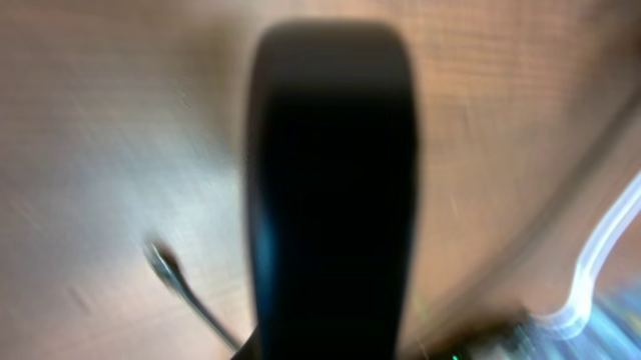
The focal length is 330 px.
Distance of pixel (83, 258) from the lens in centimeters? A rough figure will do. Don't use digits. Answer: seventeen centimetres
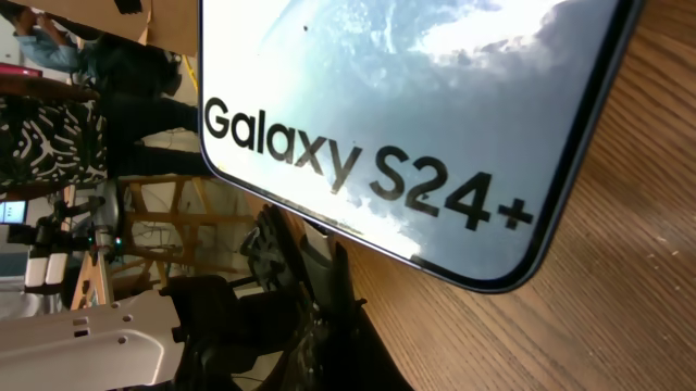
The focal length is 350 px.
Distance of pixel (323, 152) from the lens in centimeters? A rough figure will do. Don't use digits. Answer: six centimetres
